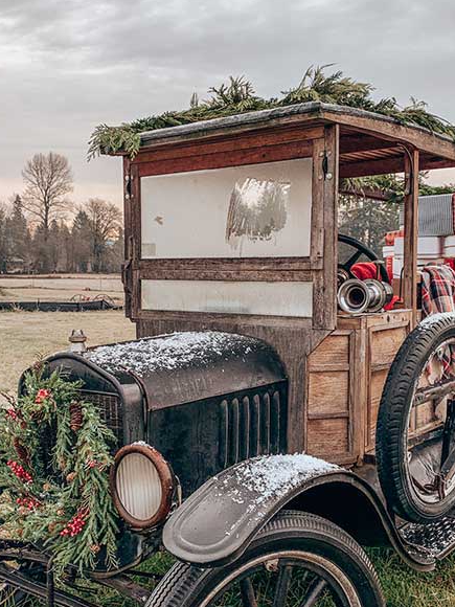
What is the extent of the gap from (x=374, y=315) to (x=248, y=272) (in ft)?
1.97

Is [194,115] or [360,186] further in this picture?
[360,186]

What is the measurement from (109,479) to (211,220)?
58.2 inches

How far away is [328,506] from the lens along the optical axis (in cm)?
244

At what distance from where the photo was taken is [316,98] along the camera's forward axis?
105 inches

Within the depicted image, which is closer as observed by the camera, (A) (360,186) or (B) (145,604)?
(B) (145,604)

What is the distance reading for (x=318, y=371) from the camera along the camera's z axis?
2.82m

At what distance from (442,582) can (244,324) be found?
5.39ft

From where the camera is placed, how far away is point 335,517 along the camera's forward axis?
2482 mm

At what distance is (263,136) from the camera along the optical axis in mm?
2908

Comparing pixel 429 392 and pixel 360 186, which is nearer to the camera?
pixel 429 392

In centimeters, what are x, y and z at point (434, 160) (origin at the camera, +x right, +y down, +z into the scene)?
(123, -85, 400)

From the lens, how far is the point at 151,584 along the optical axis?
9.99ft

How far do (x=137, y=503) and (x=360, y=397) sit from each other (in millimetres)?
1186

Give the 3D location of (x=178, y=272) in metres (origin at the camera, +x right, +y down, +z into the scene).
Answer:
(-0.25, -0.15, 3.32)

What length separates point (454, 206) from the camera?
173 inches

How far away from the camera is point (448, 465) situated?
10.7 ft

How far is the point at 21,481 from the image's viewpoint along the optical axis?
96.2 inches

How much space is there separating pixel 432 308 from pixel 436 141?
33.3 inches

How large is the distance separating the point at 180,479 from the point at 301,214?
1222 mm

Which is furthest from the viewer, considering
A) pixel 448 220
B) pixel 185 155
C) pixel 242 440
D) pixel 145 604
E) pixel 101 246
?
pixel 101 246

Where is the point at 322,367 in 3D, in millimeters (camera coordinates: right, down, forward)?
(406, 275, 2820)

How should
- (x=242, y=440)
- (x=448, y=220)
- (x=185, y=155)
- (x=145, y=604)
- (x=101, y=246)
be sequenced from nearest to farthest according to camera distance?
(x=145, y=604) → (x=242, y=440) → (x=185, y=155) → (x=448, y=220) → (x=101, y=246)
